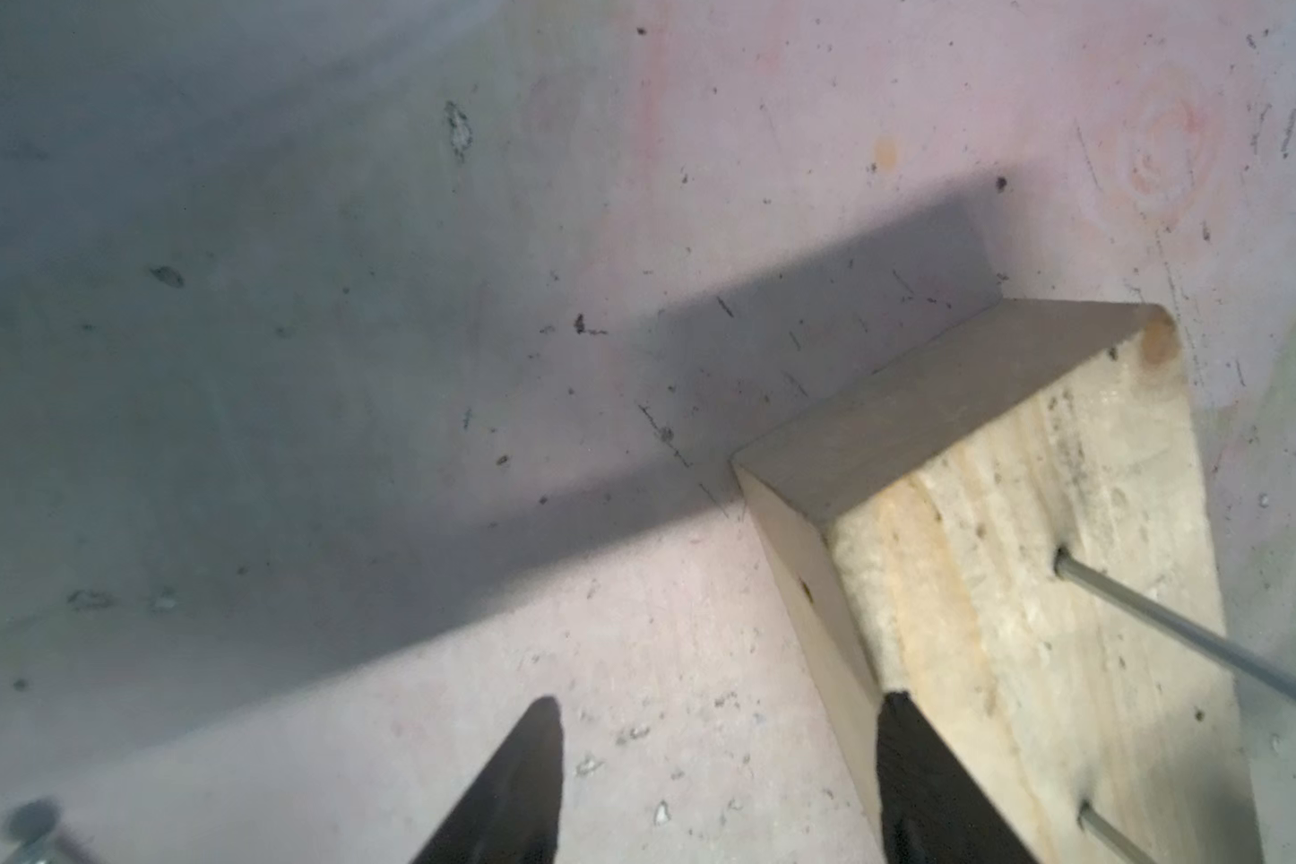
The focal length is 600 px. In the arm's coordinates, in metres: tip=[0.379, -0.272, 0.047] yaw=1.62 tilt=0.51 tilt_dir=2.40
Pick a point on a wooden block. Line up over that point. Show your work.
Wooden block: at (1015, 444)
Where the gripper would land: (663, 611)
Offset right in the image ≈ 0.049 m
Offset up in the image ≈ 0.038 m
Image right, in the arm's axes = (cos(yaw), sin(yaw)) = (cos(1.62), sin(1.62)) = (-0.049, 0.999)
Image up, in the arm's axes = (-sin(yaw), cos(yaw)) = (-0.999, -0.049)
Move = offset right * image right + offset up * image up = 0.049 * (-0.049, 0.999) + 0.038 * (-0.999, -0.049) = (-0.040, 0.047) m
New position = tip + move = (0.379, -0.272) + (-0.040, 0.047) = (0.339, -0.225) m
Length of the move = sqrt((-0.040)^2 + 0.047^2) = 0.062 m
Lined up already (within 0.02 m)? 0.062 >= 0.02, so no
